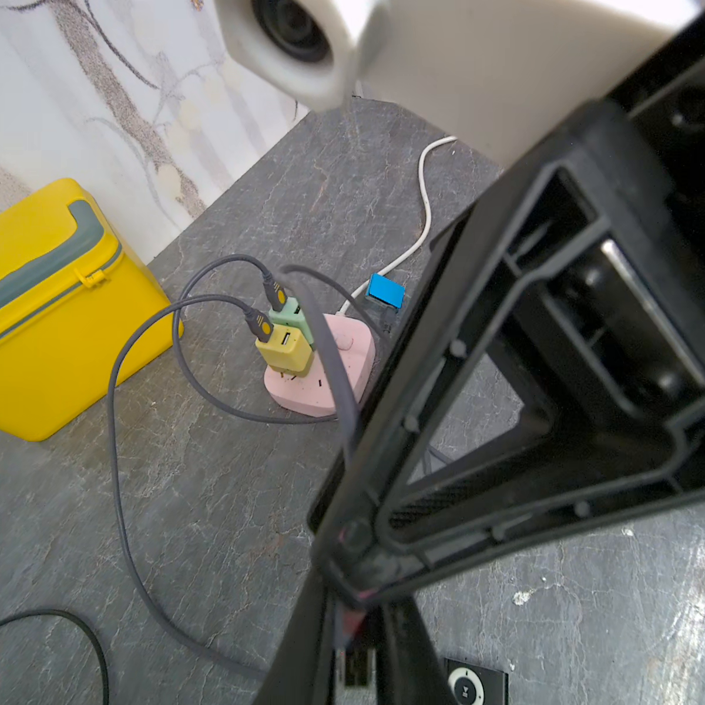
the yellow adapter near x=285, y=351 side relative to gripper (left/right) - Left
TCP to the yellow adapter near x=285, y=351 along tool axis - 24.6 cm
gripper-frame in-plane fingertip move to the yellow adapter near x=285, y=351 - 5.9 cm left, 7.1 cm down
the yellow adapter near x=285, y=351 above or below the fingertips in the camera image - Above
